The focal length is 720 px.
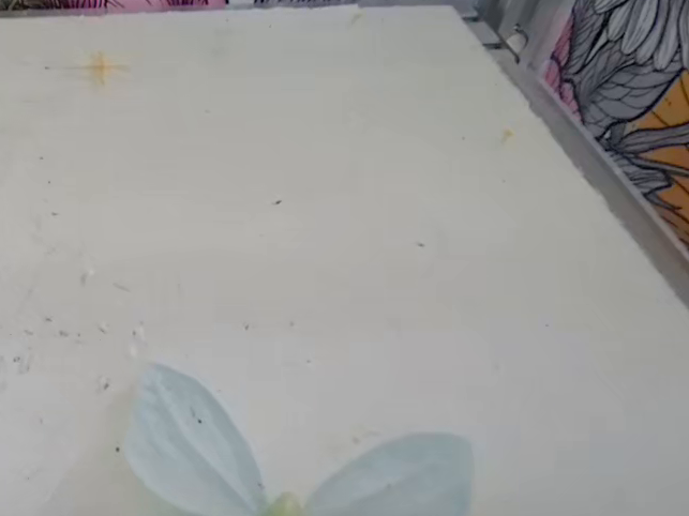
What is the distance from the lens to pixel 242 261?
0.891ft

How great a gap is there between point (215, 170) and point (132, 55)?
0.310 feet

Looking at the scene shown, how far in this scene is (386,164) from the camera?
1.087ft

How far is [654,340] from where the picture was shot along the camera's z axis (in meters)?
0.29

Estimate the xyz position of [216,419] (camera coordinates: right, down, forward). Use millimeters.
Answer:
(-41, 48, 221)

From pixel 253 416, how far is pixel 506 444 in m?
0.08

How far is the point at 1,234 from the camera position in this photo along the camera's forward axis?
251 millimetres

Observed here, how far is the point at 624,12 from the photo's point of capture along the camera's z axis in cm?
43.9

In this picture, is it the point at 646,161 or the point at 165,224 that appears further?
the point at 646,161

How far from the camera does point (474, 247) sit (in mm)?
305

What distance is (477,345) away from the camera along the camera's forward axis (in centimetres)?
26.9

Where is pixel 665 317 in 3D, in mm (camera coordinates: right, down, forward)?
(106, 21, 300)

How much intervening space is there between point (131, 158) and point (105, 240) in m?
0.05

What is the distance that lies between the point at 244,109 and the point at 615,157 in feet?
0.70

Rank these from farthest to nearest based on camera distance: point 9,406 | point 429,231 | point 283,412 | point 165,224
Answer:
point 429,231 > point 165,224 > point 283,412 > point 9,406

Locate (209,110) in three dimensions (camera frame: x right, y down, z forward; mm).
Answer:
(-64, -64, 333)

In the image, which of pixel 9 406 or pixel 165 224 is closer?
pixel 9 406

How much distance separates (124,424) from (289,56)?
0.731 feet

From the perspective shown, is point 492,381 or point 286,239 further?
point 286,239

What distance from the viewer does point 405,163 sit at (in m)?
0.33

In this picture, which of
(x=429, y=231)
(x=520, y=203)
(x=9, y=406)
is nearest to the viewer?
(x=9, y=406)

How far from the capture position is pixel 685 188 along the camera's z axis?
1.343 ft
